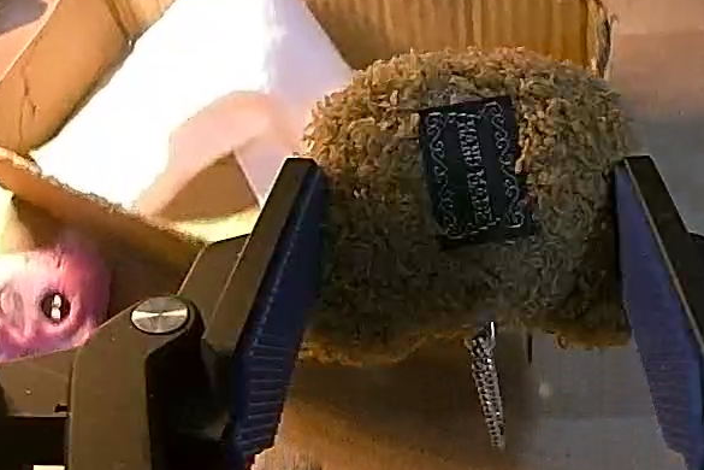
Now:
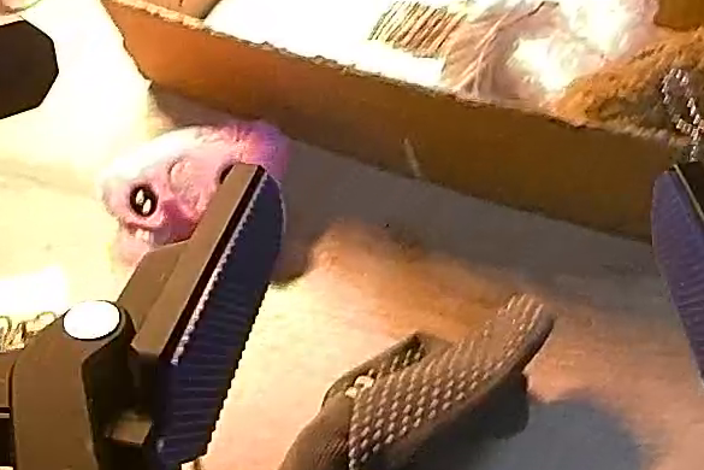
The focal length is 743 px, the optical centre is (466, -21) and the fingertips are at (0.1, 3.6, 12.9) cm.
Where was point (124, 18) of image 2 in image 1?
out of view
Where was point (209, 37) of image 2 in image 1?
[16, 168]
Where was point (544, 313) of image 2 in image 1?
[312, 464]
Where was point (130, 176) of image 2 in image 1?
out of view
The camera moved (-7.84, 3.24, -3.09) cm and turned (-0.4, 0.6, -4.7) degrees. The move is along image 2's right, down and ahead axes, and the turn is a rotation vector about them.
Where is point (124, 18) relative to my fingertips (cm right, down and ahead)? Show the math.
Match in image 1: out of view, so can't triangulate
Depth ~ 28.3 cm
Right of the camera ~ -14.1 cm
Down from the camera ~ 1.6 cm
Offset = (right, down, depth) - fingertips = (-14.1, 1.6, 28.3) - (0.1, 3.6, 12.9) = (-14.2, -2.0, 15.4) cm
Between the fingers? no
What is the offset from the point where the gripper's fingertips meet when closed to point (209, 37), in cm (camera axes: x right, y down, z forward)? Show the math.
Match in image 1: (16, 168)
Lens distortion: too large to triangulate
Depth ~ 26.0 cm
Right of the camera ~ -9.4 cm
Down from the camera ~ 2.1 cm
Offset = (right, down, depth) - fingertips = (-9.4, 2.1, 26.0) - (0.1, 3.6, 12.9) = (-9.5, -1.5, 13.1) cm
Between the fingers? no
